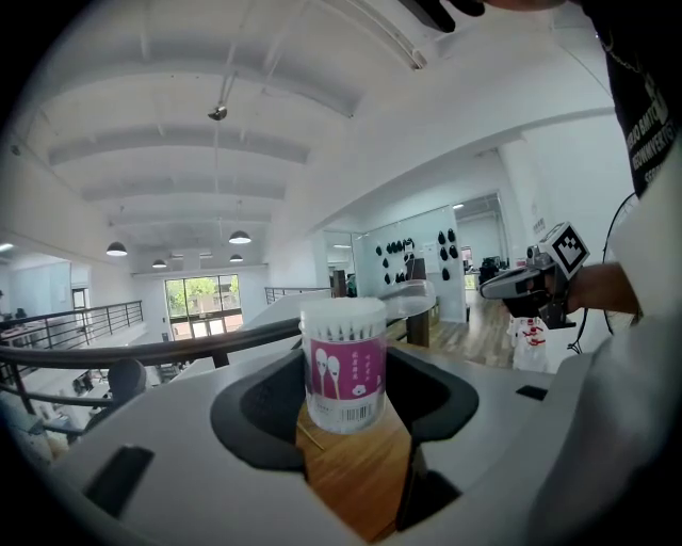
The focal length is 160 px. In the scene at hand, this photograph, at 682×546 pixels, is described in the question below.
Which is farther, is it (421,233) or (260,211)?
(260,211)

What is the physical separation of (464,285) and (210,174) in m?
5.718

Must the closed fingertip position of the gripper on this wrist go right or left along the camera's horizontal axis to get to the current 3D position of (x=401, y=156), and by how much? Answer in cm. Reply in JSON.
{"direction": "right", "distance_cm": 60.0}

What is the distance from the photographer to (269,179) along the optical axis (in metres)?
3.421

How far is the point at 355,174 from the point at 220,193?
3375 millimetres

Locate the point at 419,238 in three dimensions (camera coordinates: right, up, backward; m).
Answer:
(1.681, 0.745, -3.297)

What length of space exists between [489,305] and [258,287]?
7780mm

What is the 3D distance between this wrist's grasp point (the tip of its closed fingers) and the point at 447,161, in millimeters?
1818

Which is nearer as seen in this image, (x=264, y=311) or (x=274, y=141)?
(x=264, y=311)

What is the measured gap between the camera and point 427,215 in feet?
10.140

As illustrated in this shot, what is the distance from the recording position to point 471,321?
103.47 inches

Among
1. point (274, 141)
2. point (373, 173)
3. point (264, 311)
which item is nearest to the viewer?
point (373, 173)

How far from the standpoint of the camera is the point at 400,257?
372.7 cm

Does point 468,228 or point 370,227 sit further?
point 468,228

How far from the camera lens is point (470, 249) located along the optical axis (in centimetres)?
522.3

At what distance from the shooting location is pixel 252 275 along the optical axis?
5999 mm

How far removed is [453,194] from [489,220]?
3.637 m

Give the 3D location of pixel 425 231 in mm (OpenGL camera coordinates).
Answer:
(1774, 863, -3166)

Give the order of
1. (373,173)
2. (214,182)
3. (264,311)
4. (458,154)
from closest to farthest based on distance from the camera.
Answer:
(458,154)
(373,173)
(264,311)
(214,182)

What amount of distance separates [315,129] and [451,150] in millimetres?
2316

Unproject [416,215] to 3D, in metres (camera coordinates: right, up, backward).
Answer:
(1.635, 1.255, -3.297)

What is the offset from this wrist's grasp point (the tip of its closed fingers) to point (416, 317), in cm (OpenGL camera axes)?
(74.5, -40.7, -142.6)

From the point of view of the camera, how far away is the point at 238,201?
3.689 meters

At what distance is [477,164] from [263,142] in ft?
12.887

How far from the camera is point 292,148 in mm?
2633

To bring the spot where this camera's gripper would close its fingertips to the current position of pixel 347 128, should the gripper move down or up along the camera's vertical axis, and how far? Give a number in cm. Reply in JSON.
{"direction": "up", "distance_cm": 218.8}

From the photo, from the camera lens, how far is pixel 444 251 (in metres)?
2.890
